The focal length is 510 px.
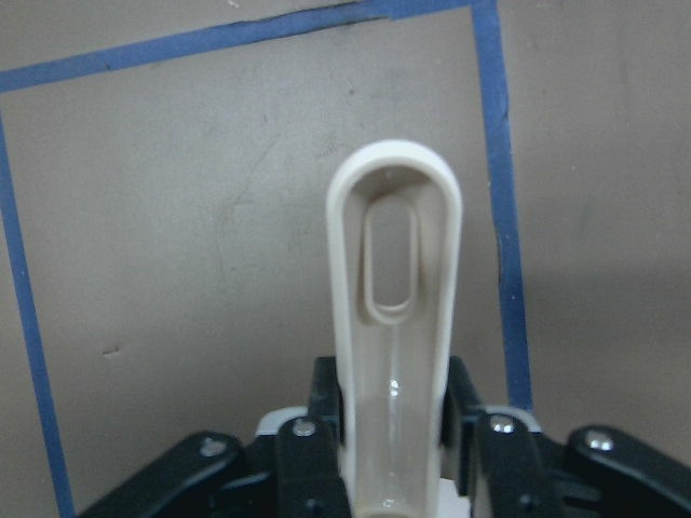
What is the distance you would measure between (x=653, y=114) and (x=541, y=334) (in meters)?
0.10

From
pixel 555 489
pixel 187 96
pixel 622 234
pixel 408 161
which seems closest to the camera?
pixel 555 489

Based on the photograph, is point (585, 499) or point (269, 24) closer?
point (585, 499)

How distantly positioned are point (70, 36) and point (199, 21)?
6.5cm

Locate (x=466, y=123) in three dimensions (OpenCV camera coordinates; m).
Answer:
(0.047, -0.055, 0.208)

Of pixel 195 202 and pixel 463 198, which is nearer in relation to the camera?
pixel 463 198

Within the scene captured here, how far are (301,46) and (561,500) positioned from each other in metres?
0.20

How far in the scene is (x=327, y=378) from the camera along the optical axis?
13.8 cm

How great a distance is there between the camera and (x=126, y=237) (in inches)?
9.54

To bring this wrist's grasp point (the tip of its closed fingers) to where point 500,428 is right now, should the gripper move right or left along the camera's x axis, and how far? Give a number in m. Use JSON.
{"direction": "right", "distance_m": 0.020}

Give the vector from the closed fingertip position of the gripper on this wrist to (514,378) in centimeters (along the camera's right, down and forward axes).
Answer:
(5.8, 1.3, 5.8)

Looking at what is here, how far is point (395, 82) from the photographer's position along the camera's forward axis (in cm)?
21.1

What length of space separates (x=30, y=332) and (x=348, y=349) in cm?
20.5

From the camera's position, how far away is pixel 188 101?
0.23 meters

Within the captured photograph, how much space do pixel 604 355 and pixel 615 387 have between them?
0.048 ft

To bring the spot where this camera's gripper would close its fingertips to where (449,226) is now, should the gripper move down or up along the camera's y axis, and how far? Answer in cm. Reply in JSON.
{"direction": "up", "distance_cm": 4.7}

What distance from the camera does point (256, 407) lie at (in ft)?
0.79

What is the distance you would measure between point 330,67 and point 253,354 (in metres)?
0.13

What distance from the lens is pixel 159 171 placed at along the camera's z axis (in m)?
0.23

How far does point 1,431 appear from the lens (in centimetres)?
27.0

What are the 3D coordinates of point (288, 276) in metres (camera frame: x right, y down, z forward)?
(-0.030, 0.009, 0.230)

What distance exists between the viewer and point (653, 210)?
19.9 cm

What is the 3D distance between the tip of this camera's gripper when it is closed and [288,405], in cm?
9.4

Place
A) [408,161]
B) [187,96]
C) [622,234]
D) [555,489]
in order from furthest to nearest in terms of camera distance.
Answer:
[187,96] > [622,234] > [408,161] > [555,489]

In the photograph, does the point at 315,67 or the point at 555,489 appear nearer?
the point at 555,489

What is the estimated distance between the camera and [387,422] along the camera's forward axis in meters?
0.16

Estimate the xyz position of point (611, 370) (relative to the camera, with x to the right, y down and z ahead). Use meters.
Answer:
(0.107, 0.047, 0.210)
